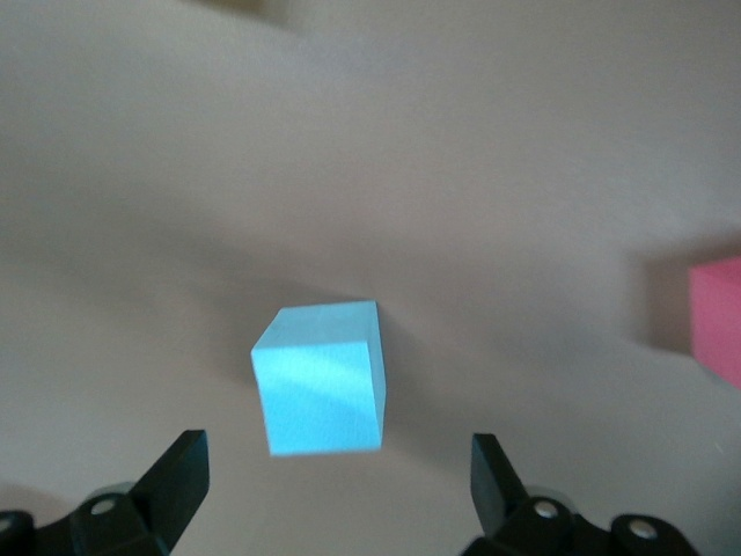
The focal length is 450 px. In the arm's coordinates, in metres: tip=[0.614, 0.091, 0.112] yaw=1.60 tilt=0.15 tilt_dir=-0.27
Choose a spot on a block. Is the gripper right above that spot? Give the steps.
Block: at (317, 358)
Going straight down, the gripper lands at: (354, 375)
Gap right in the picture ≈ -0.018 m
Gap up in the picture ≈ 0.010 m
Picture right, in the arm's axes = (cos(yaw), sin(yaw)) = (cos(1.60), sin(1.60)) = (-0.029, 1.000)
Picture up, in the arm's axes = (-sin(yaw), cos(yaw)) = (-1.000, -0.029)
Move = gap right × picture right + gap up × picture up = -0.018 × (-0.029, 1.000) + 0.010 × (-1.000, -0.029) = (-0.009, -0.018) m
Goal = tip + move = (0.614, 0.091) + (-0.009, -0.018) = (0.605, 0.073) m
Distance to move = √((-0.009)² + (-0.018)²) = 0.02012 m
Lined up (within 0.02 m)? 0.02012 ≥ 0.02, so no
